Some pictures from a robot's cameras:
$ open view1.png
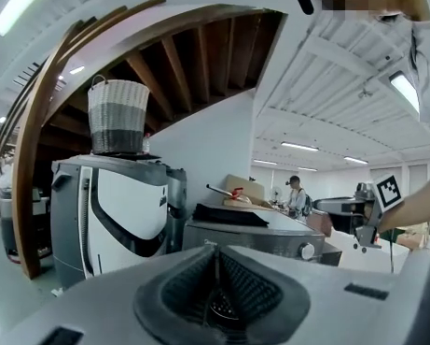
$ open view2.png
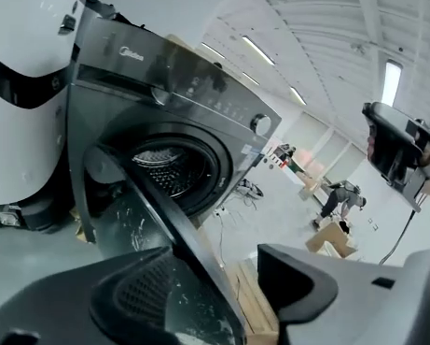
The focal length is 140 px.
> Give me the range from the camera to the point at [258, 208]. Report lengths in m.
2.20 meters
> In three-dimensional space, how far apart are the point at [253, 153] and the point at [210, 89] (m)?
0.30 meters
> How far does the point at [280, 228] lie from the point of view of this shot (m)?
2.04 meters
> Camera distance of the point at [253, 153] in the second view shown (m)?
0.52 meters
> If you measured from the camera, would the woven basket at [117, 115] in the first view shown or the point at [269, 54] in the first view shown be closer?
the woven basket at [117, 115] in the first view shown
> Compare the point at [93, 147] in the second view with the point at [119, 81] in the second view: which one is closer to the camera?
the point at [119, 81] in the second view
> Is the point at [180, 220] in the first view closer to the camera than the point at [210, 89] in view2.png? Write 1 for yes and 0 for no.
0
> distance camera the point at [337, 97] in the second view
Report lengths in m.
2.92 meters
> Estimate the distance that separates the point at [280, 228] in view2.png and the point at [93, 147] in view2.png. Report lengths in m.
2.43 meters
